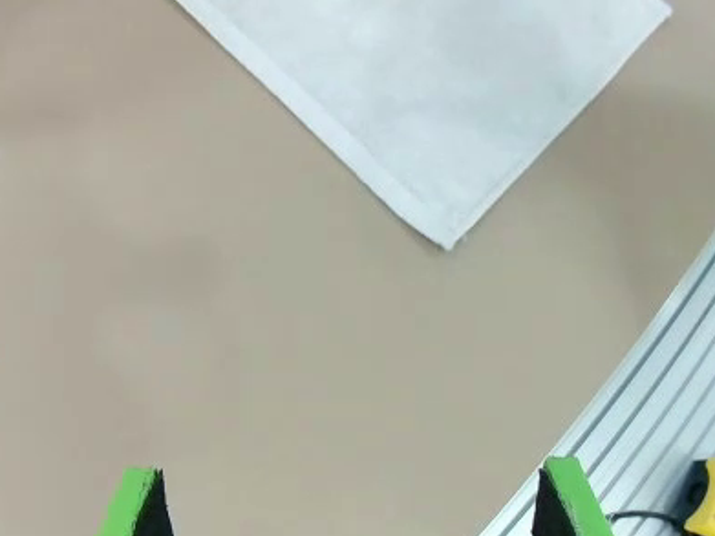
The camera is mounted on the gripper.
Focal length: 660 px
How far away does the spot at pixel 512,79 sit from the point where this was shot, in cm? 49
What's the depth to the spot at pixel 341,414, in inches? 17
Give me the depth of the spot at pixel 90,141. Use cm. 43
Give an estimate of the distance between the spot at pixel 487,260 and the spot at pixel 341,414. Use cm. 15
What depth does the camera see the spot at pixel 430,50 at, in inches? 19
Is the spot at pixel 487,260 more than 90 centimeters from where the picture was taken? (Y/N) N
